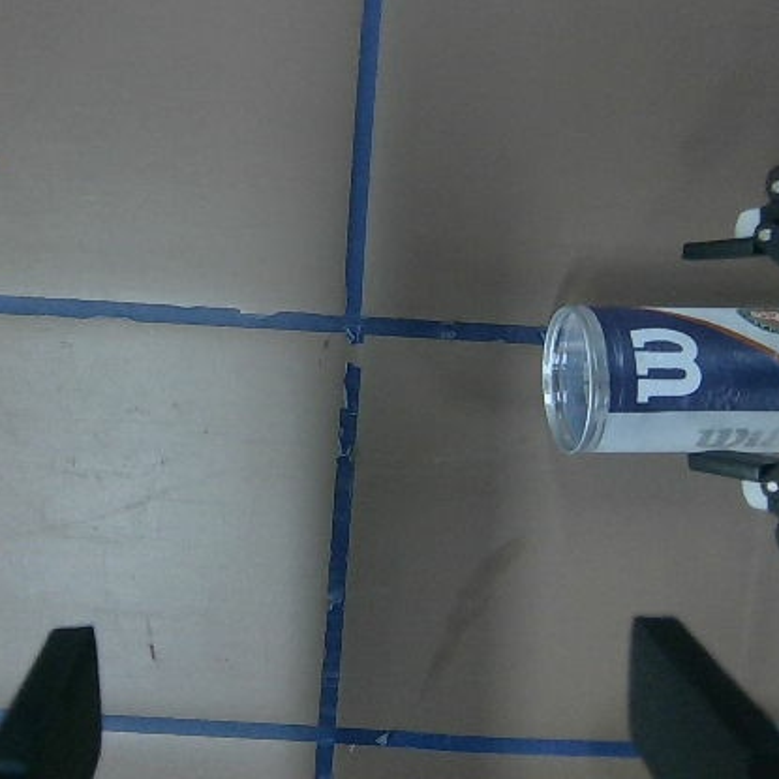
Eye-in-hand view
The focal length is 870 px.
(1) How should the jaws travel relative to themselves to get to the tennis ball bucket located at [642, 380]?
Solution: 15 cm right; 1 cm up; 24 cm forward
